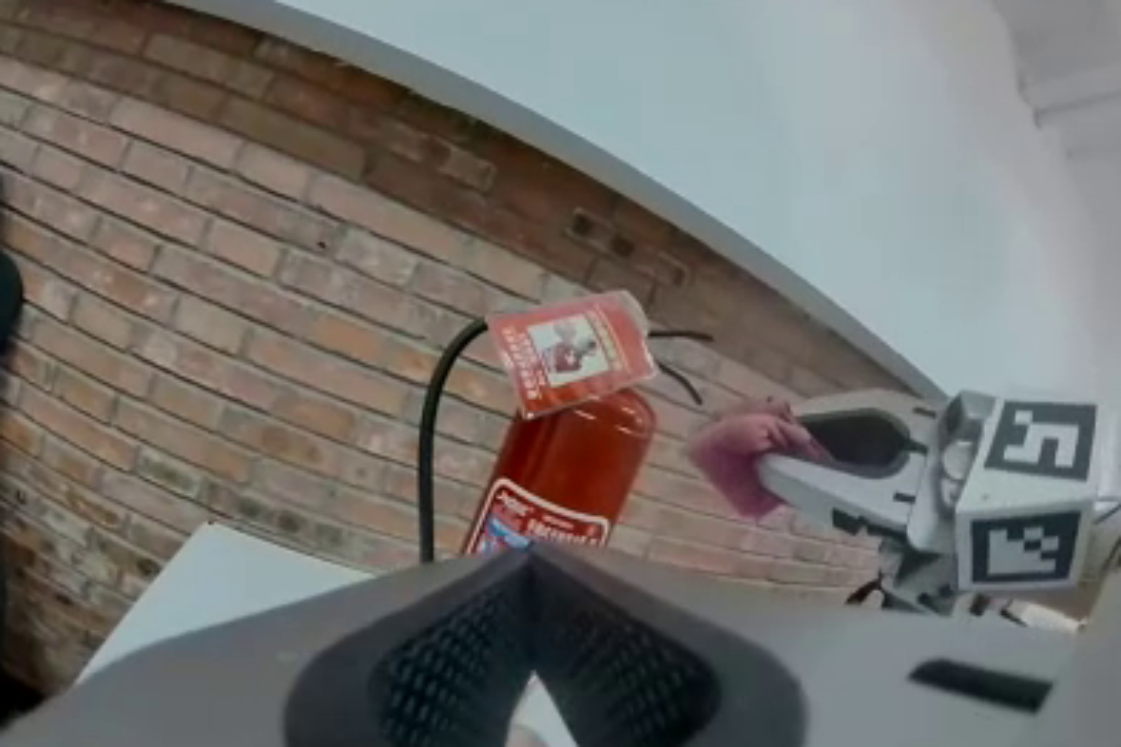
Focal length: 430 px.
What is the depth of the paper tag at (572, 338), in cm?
37.7
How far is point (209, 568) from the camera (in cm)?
44.5
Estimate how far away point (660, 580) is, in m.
0.086
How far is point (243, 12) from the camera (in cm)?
43.6
